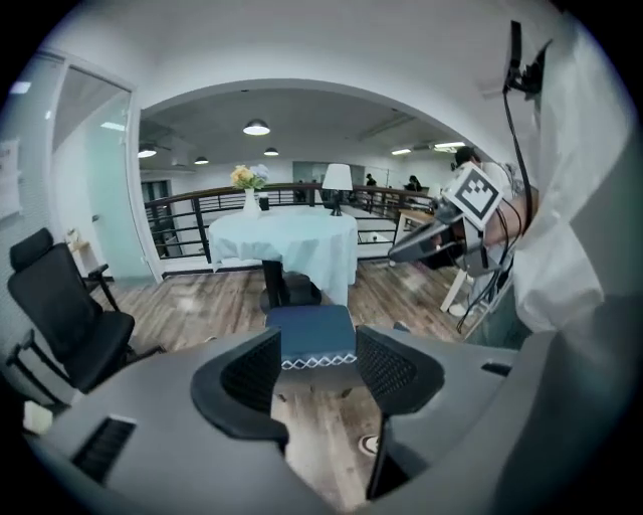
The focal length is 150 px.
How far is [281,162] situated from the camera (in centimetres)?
524.2

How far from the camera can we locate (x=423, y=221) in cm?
133.5

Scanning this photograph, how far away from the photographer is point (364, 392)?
644 millimetres

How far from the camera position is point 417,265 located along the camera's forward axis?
1971 millimetres

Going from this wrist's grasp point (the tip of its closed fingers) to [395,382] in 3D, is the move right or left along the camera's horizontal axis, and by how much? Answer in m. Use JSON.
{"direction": "right", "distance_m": 0.028}

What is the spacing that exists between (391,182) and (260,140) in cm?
580.4

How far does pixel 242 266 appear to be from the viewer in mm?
1740

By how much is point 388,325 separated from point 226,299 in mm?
1451

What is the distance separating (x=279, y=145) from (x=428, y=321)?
673.5 centimetres

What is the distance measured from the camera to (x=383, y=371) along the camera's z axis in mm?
65

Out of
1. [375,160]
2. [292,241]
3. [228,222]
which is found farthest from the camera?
[375,160]

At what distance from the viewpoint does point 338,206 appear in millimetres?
1081

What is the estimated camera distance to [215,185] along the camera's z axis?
4735 millimetres

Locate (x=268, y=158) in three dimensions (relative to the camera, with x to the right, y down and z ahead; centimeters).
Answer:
(-199.2, -371.3, 508.4)

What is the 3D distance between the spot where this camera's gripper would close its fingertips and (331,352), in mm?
498

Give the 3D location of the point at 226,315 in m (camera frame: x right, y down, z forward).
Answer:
(-0.798, 0.509, 1.120)

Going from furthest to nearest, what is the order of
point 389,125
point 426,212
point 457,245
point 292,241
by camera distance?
1. point 389,125
2. point 426,212
3. point 292,241
4. point 457,245

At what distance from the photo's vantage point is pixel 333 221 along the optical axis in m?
0.916

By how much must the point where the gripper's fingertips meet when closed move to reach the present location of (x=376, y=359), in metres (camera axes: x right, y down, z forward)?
(0.022, 0.004, -0.038)

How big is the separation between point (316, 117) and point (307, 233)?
5.091 m

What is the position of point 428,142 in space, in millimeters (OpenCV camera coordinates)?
(4315, -4540, 4498)

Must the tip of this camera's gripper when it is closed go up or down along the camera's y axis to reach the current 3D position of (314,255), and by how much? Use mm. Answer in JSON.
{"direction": "up", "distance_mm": 51}

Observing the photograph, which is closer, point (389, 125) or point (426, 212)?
point (426, 212)

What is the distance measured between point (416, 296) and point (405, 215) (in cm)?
90.5

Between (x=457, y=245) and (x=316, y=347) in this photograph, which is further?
(x=316, y=347)

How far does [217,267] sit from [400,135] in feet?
23.440

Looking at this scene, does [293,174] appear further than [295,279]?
Yes
